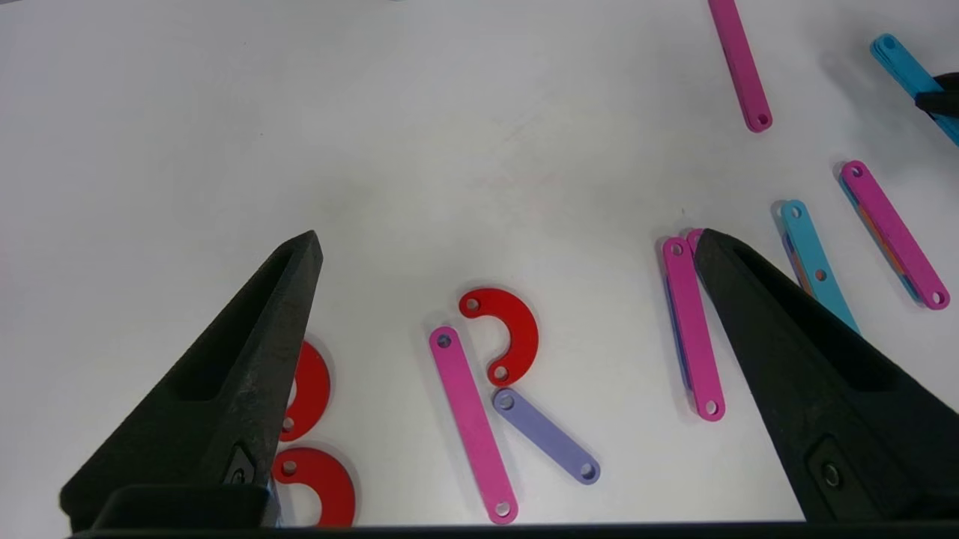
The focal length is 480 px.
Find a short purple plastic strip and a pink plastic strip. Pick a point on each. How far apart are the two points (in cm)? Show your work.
Short purple plastic strip: pixel (511, 405), depth ~ 32.5 cm
Pink plastic strip: pixel (477, 439), depth ~ 31.3 cm
Difference in the image plane ~ 2.9 cm
Depth difference = 32.5 - 31.3 = 1.2 cm
Total distance = sqrt(difference in the image plane**2 + depth difference**2) = sqrt(2.9**2 + 1.2**2) = 3.1 cm
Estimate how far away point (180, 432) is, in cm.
7.0
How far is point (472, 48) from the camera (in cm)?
37.4
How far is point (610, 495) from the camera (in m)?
0.324
